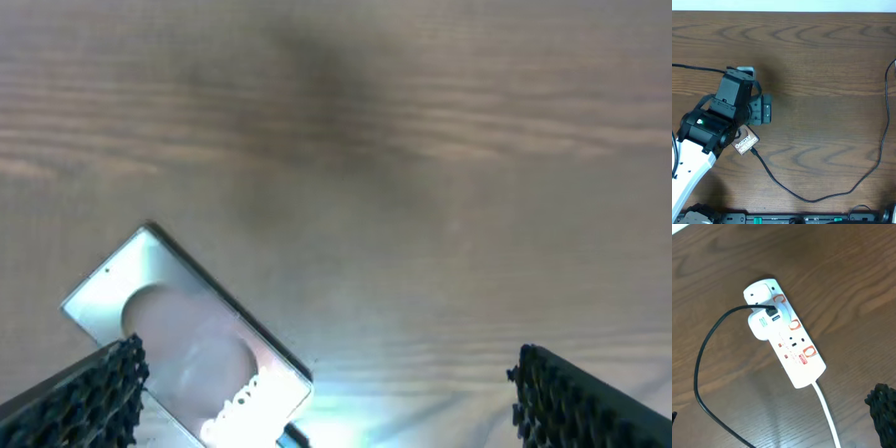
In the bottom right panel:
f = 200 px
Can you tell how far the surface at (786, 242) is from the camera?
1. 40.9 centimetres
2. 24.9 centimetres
1

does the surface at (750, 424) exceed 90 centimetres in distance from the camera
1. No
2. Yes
1

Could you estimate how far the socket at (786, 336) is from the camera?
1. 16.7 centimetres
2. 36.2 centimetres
2

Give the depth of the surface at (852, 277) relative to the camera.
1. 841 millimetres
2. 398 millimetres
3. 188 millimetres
2

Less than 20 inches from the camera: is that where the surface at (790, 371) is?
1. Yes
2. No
1

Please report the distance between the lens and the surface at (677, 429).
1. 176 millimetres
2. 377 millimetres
2

